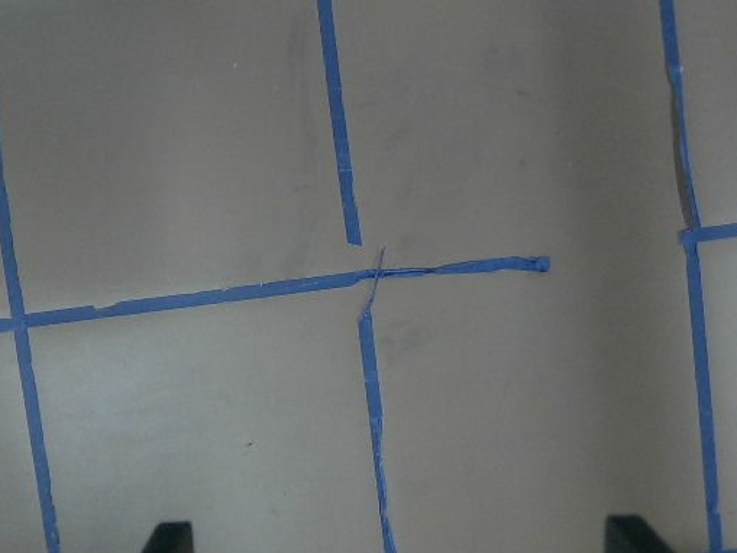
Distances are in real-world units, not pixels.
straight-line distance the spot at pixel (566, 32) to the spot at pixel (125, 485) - 447 mm
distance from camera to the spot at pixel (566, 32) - 475 mm
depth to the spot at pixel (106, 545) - 476 mm
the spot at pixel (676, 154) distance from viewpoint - 483 mm
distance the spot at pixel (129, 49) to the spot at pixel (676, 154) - 388 mm
